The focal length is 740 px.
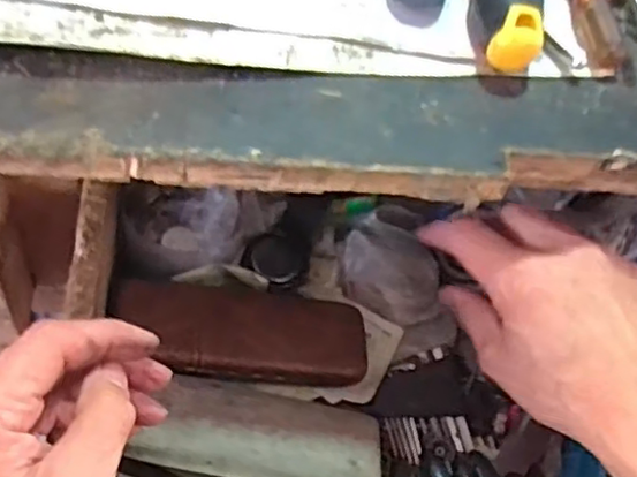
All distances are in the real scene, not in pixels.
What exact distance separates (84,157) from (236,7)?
0.105 meters

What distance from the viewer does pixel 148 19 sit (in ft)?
1.095

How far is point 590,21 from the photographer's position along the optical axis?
0.375 metres

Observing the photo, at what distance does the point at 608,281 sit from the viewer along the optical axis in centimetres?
36.9

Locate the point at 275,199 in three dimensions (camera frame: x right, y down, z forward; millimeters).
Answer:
(-27, -23, 465)

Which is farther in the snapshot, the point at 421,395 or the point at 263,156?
the point at 421,395

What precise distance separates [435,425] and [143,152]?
26.2 cm

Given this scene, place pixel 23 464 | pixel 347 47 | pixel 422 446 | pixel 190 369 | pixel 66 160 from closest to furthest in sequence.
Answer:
pixel 23 464 < pixel 66 160 < pixel 347 47 < pixel 190 369 < pixel 422 446

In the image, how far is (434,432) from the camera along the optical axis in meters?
0.452

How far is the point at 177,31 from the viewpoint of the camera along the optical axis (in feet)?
1.088

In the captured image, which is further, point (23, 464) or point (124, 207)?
point (124, 207)

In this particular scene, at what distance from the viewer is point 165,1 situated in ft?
1.119

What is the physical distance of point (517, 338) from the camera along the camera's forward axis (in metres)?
0.365

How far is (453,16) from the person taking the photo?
1.233ft

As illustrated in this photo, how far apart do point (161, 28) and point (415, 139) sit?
121mm

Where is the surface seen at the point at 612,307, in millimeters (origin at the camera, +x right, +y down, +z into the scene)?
(137, 33, 361)

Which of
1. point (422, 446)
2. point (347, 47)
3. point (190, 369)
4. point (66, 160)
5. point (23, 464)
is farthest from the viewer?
point (422, 446)

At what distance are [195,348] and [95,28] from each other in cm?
17.2

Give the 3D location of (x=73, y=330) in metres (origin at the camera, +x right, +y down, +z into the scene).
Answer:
(-0.094, 0.035, 0.272)

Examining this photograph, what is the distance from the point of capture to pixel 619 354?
35.2 centimetres

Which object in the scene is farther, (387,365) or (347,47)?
(387,365)

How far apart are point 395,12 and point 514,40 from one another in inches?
2.25

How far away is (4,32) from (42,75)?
0.024 meters
